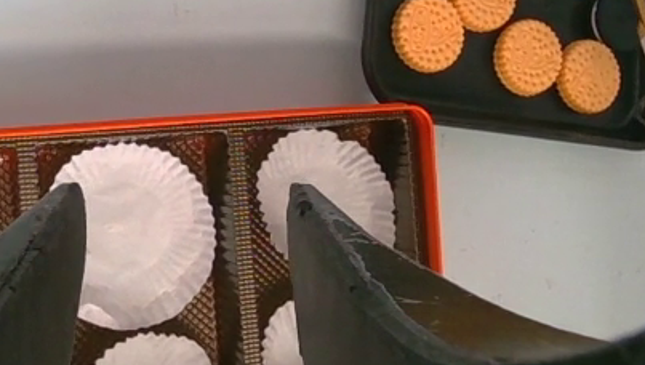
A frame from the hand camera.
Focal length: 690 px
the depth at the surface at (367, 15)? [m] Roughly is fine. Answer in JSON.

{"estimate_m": 0.41}

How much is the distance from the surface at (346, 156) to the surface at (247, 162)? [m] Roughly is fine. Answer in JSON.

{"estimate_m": 0.07}

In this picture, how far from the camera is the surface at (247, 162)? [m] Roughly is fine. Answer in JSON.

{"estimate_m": 0.36}

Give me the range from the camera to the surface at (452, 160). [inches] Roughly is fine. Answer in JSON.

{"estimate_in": 18}

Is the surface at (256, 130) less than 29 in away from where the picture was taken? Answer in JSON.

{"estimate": true}

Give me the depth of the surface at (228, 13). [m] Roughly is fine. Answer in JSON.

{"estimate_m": 0.39}

